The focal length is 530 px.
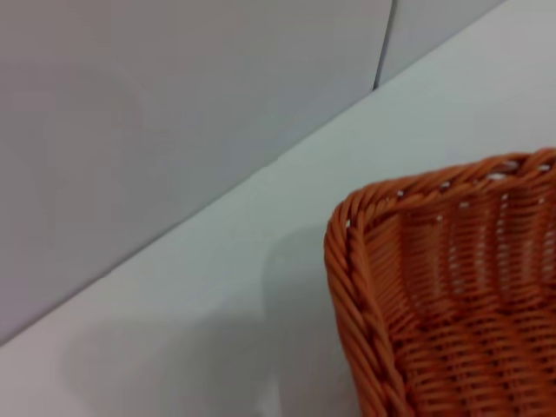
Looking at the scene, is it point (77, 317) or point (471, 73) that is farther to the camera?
point (471, 73)

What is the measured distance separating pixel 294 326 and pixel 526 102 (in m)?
0.268

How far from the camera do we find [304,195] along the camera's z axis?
375 mm

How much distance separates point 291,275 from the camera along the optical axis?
0.342m

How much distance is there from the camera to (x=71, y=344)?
32.3 cm

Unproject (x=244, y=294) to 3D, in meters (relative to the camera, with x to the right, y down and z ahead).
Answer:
(-0.018, 0.053, 0.336)

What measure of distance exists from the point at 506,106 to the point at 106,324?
0.341 m

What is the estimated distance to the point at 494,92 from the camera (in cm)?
43.4

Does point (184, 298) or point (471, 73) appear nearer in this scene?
point (184, 298)

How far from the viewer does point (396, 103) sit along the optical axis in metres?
0.421

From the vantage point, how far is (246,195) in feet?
1.234

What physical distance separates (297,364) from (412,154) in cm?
18.2

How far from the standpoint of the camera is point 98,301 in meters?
0.337

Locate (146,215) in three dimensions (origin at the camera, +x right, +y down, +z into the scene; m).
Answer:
(-0.080, 0.003, 0.339)

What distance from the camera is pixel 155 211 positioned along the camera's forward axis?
1.128 ft

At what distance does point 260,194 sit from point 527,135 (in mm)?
212
